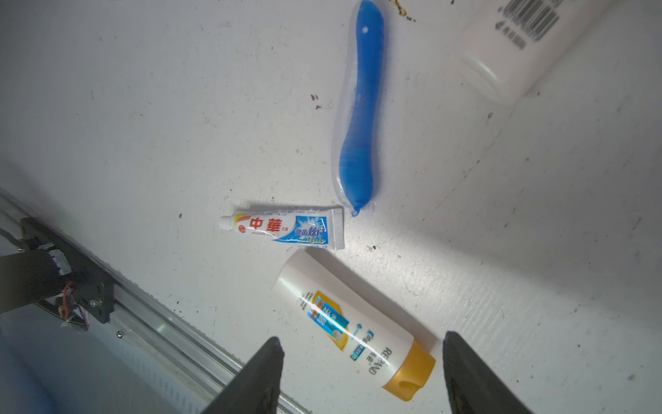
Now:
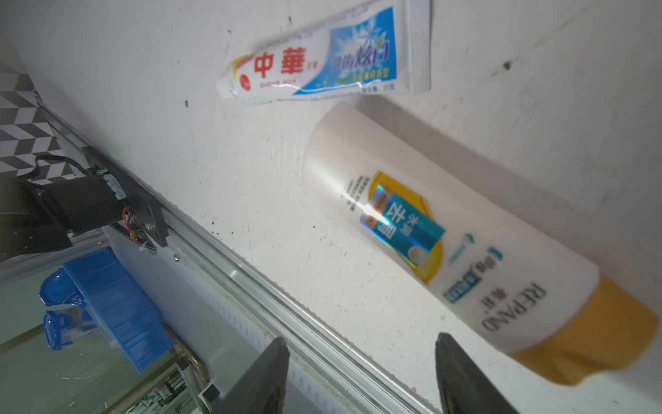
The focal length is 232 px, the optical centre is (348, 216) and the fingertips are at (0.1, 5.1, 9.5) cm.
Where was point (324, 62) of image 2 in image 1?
[292, 229]
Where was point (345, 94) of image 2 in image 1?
[302, 245]
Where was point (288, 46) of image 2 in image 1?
[271, 217]
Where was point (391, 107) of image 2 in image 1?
[325, 253]
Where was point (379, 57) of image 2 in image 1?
[320, 233]
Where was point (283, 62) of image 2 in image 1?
[268, 225]
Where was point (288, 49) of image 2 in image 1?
[272, 219]
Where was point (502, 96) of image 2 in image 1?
[374, 258]
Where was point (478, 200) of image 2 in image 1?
[364, 305]
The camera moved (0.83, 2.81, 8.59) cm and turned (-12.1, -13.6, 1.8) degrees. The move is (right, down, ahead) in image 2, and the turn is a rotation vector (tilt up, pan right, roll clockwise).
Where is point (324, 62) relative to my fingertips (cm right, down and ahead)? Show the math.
In image 1: (292, 229)
Lens distortion: small, but non-square pixels can throw off triangulation
Depth ≈ 8.9 cm
Right of the camera ≈ -0.9 cm
Down from the camera ≈ -5.5 cm
Offset = (right, down, depth) - fingertips = (-0.9, -5.5, 8.9) - (0.1, 5.1, 9.5) = (-1.0, -10.6, -0.6) cm
Would the fingertips close on that exact spot? no
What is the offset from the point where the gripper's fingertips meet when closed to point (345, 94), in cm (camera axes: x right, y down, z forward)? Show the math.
In image 1: (302, 245)
Lens distortion: small, but non-square pixels can throw off triangulation
Depth ≈ 9.0 cm
Right of the camera ≈ -0.1 cm
Down from the camera ≈ -4.5 cm
Offset = (right, down, depth) - fingertips = (-0.1, -4.5, 9.0) - (0.1, 5.1, 9.5) = (-0.2, -9.6, -0.5) cm
Would the fingertips close on that exact spot? no
